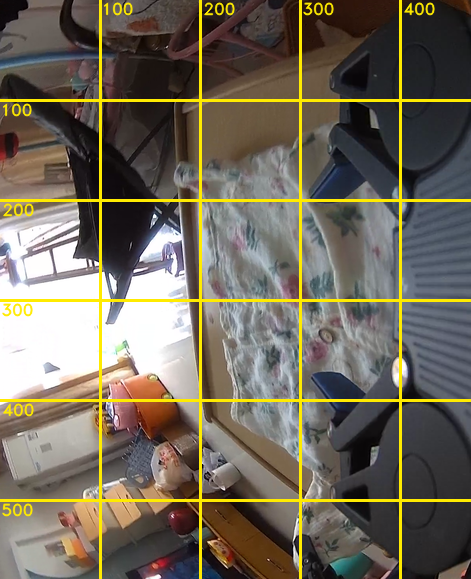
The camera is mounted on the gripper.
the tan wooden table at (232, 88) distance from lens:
0.8 feet.
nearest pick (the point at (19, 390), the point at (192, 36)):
The point at (192, 36).
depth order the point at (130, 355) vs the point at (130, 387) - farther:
The point at (130, 355).
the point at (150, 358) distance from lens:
7.8 feet.
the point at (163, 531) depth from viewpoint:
5.8 feet.
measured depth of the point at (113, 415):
6.6 feet.
